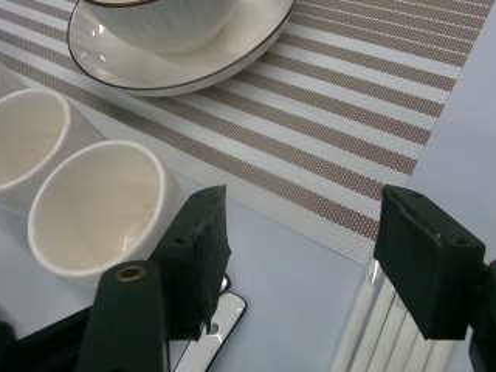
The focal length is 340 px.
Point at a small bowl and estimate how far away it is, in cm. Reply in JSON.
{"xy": [109, 199], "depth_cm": 17.4}
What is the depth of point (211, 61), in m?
0.252
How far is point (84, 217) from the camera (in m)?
0.164
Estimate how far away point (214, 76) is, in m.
0.216
